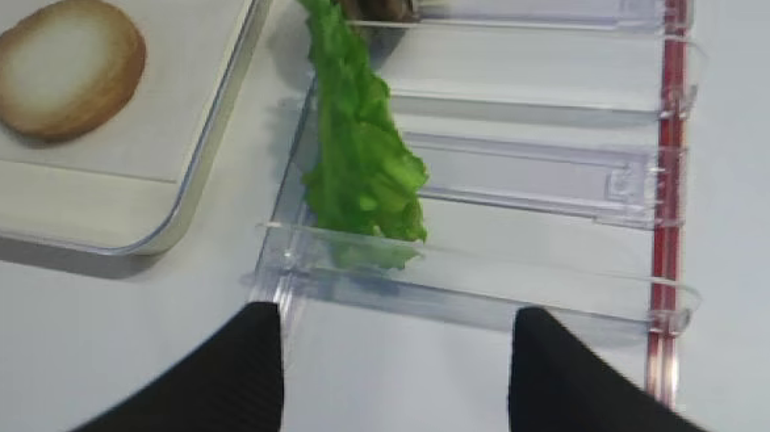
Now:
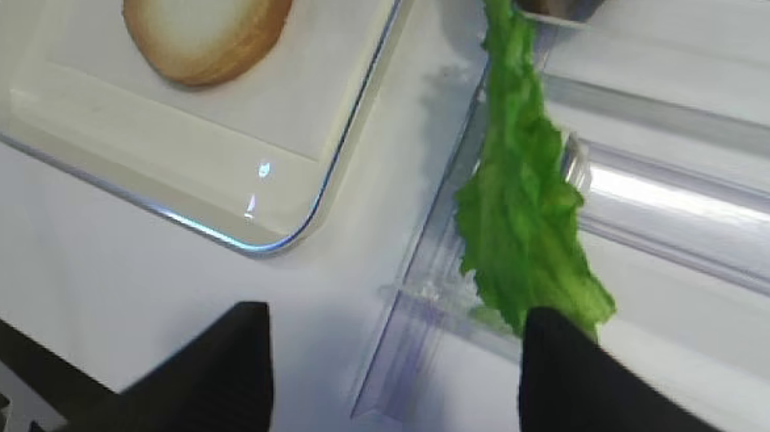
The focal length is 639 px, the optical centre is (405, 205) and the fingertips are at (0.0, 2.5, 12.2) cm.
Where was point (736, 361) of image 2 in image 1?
[538, 263]
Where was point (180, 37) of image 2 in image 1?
[37, 97]
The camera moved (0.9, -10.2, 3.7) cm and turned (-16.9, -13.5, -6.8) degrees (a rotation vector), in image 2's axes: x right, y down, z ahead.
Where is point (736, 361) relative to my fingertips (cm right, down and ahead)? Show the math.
Same point in image 1: (538, 263)
Lens distortion: small
Without the rotation = (538, 263) rotated by (16.9, 13.5, 6.8) degrees = (713, 96)
Parallax in y = 96 - 361 = -265 px
Pixels from centre = 96 - 205 = -109 px
Depth = (focal length * move down - pixels from centre * move ahead) / parallax = (639 * (-10.2) - (-109) * 3.7) / (-265) = (-6517.8 - (-403.3)) / (-265) = -6114.5 / (-265) = 23.1 cm
Right of the camera: about 11.8 cm
Down from the camera: about 5.6 cm
From the fingertips = (right, down, depth) - fingertips = (11.8, 5.6, 23.1) - (0.0, 2.5, 12.2) = (11.8, 3.1, 10.9) cm
Between the fingers? no
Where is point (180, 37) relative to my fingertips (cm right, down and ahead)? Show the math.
Same point in image 1: (37, 97)
Lens distortion: small
Without the rotation = (37, 97) rotated by (16.9, 13.5, 6.8) degrees = (216, -127)
Parallax in y = -127 - 37 = -164 px
Pixels from centre = -127 - 205 = -332 px
Depth = (focal length * move down - pixels from centre * move ahead) / parallax = (639 * (-10.2) - (-332) * 3.7) / (-164) = (-6517.8 - (-1228.4)) / (-164) = -5289.4 / (-164) = 32.3 cm
Right of the camera = (x - centre x) * depth / focal length = (180 - 405) * 32.3 / 639 = -11.4 cm
Down from the camera = (y - centre y) * depth / focal length = (37 - 205) * 32.3 / 639 = -8.5 cm
From the fingertips = (right, down, depth) - fingertips = (-11.4, -8.5, 32.3) - (0.0, 2.5, 12.2) = (-11.4, -11.0, 20.1) cm
Between the fingers? no
